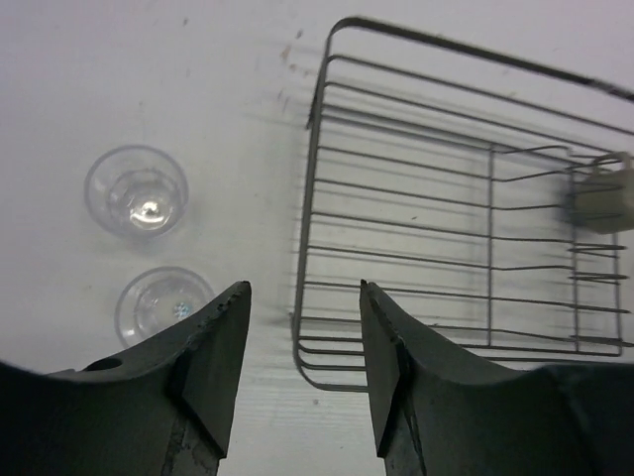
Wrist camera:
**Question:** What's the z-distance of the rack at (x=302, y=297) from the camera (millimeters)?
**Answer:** 336 mm

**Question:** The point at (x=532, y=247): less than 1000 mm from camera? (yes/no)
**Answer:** yes

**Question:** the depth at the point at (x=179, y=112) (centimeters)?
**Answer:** 33.4 cm

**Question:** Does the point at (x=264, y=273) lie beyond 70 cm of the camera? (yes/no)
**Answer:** no

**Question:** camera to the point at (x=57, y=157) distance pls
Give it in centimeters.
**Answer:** 30.6 cm

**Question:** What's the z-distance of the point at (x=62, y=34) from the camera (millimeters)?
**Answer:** 319 mm

